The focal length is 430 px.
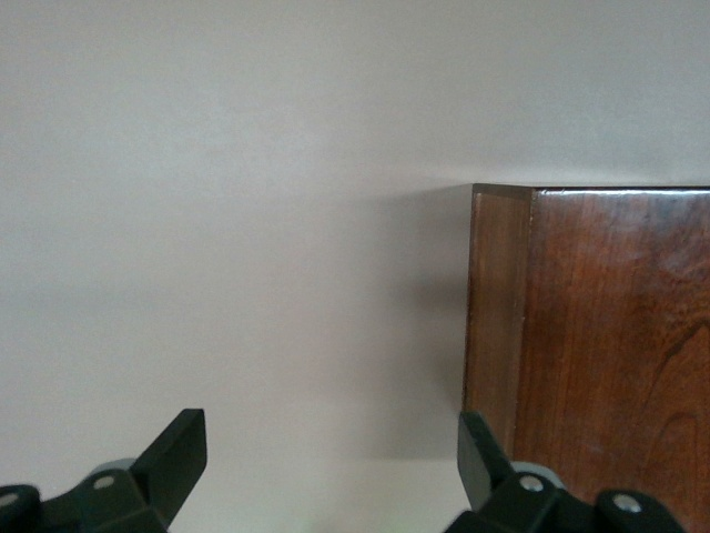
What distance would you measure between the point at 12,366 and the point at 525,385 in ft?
2.305

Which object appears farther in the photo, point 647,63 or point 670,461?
point 647,63

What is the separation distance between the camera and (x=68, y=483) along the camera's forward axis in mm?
667

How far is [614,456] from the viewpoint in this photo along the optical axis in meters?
0.404

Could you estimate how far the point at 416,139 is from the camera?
0.548 metres

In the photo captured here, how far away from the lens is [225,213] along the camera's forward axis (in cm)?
57.3

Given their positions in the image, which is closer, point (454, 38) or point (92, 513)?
point (92, 513)

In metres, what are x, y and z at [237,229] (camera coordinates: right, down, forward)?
(-0.162, -0.056, 0.577)

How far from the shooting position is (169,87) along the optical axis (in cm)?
54.1

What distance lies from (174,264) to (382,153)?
319mm

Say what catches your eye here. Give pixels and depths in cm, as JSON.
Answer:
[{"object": "box", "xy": [589, 334], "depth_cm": 37.7}]

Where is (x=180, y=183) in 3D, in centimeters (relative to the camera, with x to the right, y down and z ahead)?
(-23.5, -11.6, 56.6)

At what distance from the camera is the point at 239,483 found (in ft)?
2.168

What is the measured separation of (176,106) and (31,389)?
0.471 m

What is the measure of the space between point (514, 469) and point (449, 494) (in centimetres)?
61.5

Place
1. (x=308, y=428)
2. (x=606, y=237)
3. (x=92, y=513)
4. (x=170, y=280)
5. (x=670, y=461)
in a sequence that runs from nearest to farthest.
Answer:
(x=92, y=513), (x=606, y=237), (x=670, y=461), (x=170, y=280), (x=308, y=428)

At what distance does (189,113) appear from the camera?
21.54 inches

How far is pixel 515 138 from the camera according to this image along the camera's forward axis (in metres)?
0.545
